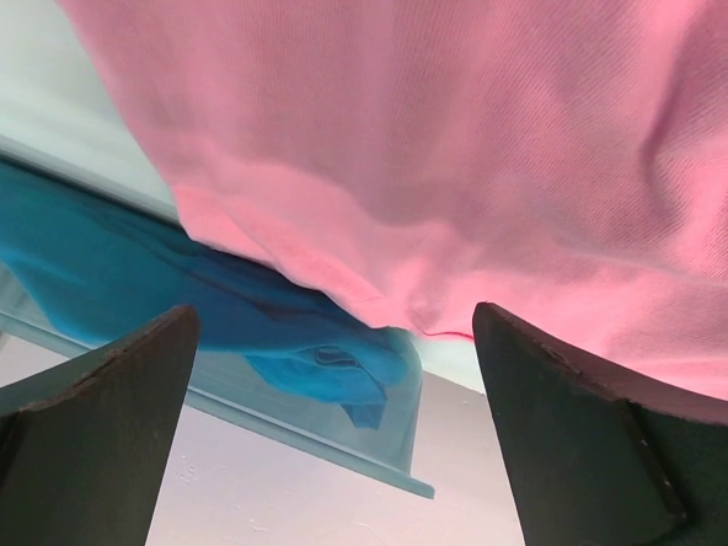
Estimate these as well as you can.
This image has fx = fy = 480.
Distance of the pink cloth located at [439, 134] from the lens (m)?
0.105 metres.
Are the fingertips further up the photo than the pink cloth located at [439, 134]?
No.
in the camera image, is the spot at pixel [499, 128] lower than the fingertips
No.
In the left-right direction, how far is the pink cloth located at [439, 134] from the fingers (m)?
0.024 metres to the right.
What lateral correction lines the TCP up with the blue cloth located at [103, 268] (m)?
0.110 metres to the left.
